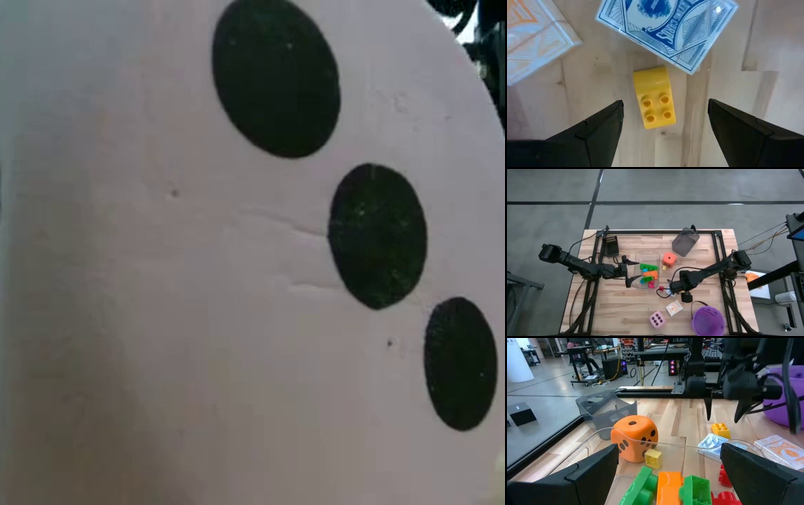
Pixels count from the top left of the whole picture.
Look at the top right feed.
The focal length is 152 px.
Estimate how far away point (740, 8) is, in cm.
14.4
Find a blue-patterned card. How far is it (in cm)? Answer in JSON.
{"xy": [667, 28], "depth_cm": 12.6}
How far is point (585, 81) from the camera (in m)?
0.16
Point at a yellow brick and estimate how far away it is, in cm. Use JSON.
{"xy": [655, 102], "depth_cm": 14.9}
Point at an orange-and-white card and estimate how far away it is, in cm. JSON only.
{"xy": [530, 32], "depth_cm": 12.3}
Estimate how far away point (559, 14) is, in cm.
12.6
